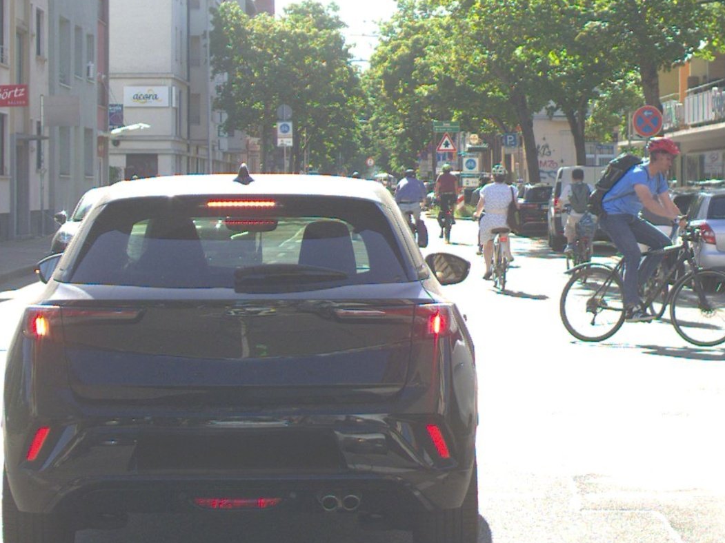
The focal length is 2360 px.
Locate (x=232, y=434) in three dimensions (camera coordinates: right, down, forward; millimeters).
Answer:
(-451, 562, 8237)

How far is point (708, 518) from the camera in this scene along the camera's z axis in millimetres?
10790

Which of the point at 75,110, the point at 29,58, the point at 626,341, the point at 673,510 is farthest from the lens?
the point at 75,110

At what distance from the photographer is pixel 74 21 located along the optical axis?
62.0 m

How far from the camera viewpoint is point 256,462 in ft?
27.3

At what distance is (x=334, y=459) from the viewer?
8204mm

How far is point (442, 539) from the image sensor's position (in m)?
8.51

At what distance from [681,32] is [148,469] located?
3750 centimetres

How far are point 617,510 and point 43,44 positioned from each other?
157 feet

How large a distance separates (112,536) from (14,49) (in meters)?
43.6

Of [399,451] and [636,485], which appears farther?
[636,485]

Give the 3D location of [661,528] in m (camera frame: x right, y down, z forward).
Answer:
(1.33, 1.14, 10.60)

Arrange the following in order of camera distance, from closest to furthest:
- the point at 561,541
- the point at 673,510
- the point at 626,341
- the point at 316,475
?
the point at 316,475, the point at 561,541, the point at 673,510, the point at 626,341

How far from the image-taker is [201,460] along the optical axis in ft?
27.0

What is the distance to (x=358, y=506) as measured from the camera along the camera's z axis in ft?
27.7

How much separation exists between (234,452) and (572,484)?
153 inches

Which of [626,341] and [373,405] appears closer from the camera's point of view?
[373,405]

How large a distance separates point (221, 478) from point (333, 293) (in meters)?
0.76

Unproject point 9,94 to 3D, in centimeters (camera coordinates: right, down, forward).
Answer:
(-759, -377, 5075)

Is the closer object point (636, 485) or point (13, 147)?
point (636, 485)

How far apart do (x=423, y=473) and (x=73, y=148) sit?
54370 millimetres

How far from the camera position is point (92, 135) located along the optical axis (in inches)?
2576

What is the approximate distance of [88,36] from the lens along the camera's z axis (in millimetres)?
65226
